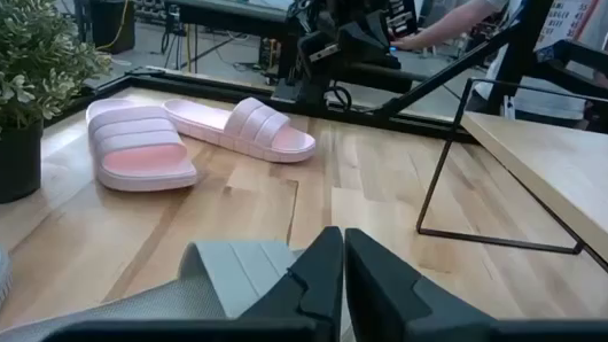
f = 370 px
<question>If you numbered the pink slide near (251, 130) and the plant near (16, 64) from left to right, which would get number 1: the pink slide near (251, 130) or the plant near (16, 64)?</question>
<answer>the plant</answer>
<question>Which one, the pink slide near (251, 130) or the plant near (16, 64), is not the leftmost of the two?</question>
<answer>the pink slide</answer>
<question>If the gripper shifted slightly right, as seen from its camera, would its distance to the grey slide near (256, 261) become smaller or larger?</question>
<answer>larger</answer>
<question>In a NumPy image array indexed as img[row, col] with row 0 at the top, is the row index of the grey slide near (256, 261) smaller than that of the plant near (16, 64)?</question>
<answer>no</answer>
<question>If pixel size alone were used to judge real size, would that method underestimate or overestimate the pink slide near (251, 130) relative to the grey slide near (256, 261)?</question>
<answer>underestimate</answer>
